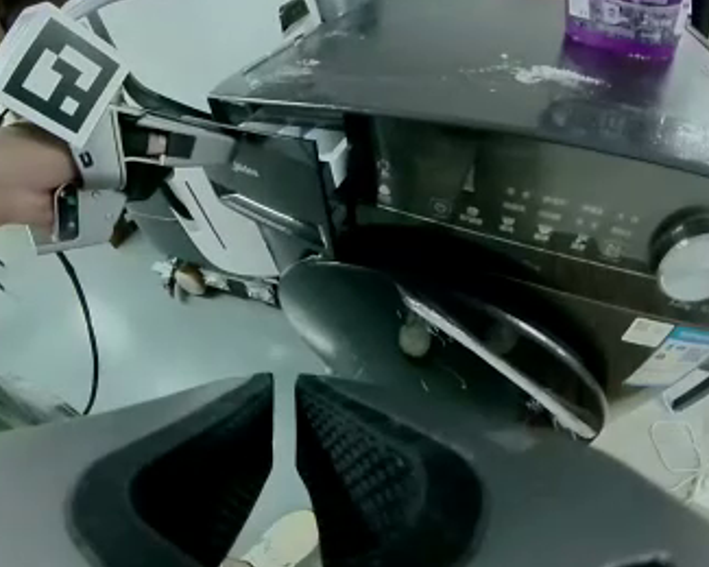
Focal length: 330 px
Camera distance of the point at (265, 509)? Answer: about 0.878 metres
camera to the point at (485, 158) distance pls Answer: about 0.236 metres
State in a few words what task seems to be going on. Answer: Opening or closing a washing machine's detergent drawer
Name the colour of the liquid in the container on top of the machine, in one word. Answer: Purple
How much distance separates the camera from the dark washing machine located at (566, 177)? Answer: about 0.215 metres
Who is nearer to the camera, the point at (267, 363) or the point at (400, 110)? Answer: the point at (400, 110)
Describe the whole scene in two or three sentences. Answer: A dark front-loading washing machine stands with its round door open and its detergent drawer pulled out, and a hand-held gripper with a black-and-white square marker is at the drawer. White powder is spilled on top of the machine near a container of purple liquid. The jaws of another gripper fill the bottom of the view, above a pale floor.
